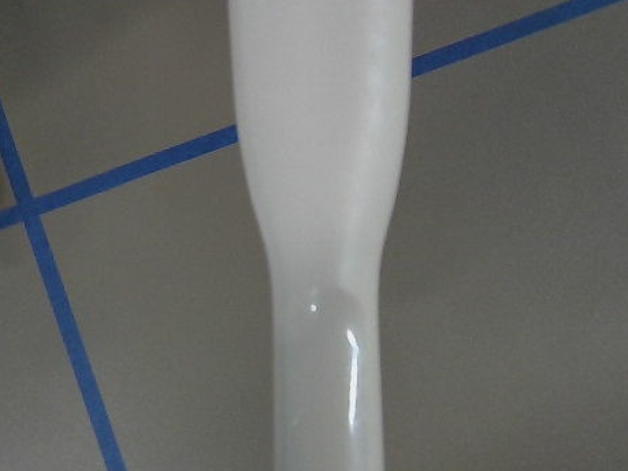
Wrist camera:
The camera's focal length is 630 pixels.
Query: Okay, pixel column 304, row 327 versus pixel column 579, row 215: which one's closer to the camera?
Result: pixel column 304, row 327
Query: which one is more distant pixel column 572, row 123 or pixel column 375, row 55
Result: pixel column 572, row 123
Query: How much is the distance from pixel column 579, row 215 to pixel column 304, row 327 (mm)?
Result: 260
Query: Estimate depth: pixel column 346, row 99. I need it in mm.
Result: 121
Query: Estimate the distance from the camera to pixel column 493, row 149. I need it in mm.
Result: 343
